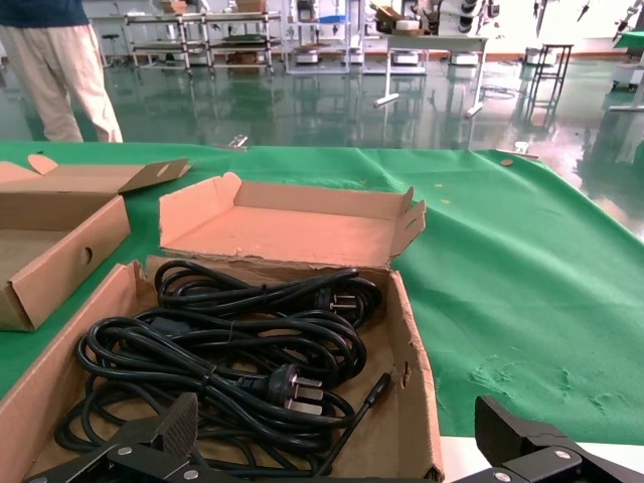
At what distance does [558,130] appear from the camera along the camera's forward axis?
2.589m

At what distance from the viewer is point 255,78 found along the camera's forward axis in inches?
154.61

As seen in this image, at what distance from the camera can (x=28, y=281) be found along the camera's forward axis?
0.326 meters

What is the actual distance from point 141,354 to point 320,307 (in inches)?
5.25

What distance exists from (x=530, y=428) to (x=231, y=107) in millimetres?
3387

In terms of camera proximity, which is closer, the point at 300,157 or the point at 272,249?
the point at 272,249

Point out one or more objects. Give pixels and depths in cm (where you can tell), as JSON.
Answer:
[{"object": "cords", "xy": [232, 353]}, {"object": "box", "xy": [419, 381], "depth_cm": 24.2}]

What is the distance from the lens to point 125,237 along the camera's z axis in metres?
0.462

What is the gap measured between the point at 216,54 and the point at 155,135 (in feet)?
6.546

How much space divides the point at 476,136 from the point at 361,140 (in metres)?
0.739

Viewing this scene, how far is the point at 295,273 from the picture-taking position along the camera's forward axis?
0.349 m

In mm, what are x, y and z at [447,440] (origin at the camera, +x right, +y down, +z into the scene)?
(79, 126, 251)

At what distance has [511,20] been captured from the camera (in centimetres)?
356.1

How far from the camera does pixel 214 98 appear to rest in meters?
3.423

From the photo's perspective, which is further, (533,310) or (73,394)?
(533,310)

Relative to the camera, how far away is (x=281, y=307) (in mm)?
320

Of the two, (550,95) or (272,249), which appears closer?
(272,249)

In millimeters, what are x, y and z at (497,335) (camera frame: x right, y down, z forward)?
(144, 76, 325)
